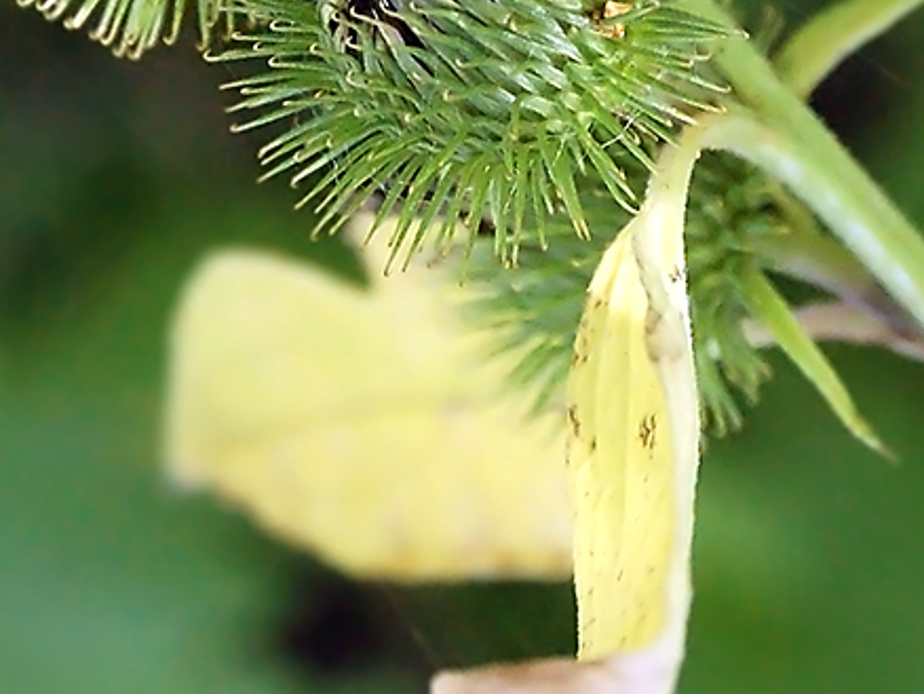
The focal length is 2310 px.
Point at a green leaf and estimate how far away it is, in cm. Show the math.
Pixel: (804, 353)
Edges: (743, 271), (880, 452)
Size in the image = √((880 − 743)² + (452 − 271)²) = 227 px
Physical size ≈ 1.3 cm
Depth = focal length × physical size / size in the image = 2310 × 1.3 / 227 = 13.2 cm
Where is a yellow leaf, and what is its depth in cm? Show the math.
Pixel: (636, 433)
Edges: (623, 648), (669, 155)
Size in the image = √((669 − 623)² + (648 − 155)²) = 495 px
Physical size ≈ 2.5 cm
Depth = focal length × physical size / size in the image = 2310 × 2.5 / 495 = 11.7 cm
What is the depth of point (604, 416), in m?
0.122
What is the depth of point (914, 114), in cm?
19.8
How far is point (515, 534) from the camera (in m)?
0.195
